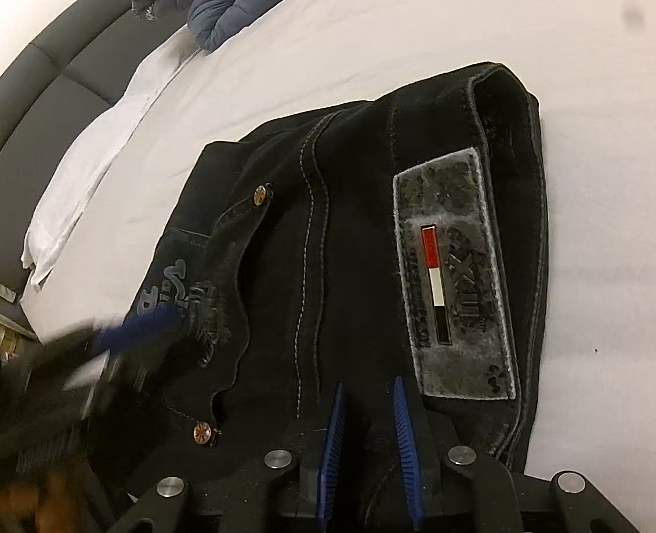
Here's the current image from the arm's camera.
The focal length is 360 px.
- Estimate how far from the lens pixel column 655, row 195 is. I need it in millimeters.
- Roughly 109 mm.
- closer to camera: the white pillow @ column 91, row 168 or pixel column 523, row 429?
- I'd say pixel column 523, row 429.
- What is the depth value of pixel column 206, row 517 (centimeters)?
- It's roughly 5.9 cm from the lens.
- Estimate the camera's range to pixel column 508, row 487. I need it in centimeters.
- Estimated at 5.7 cm.
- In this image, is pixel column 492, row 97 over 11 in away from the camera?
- No.
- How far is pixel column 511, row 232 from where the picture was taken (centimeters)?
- It's roughly 12.7 cm from the lens.
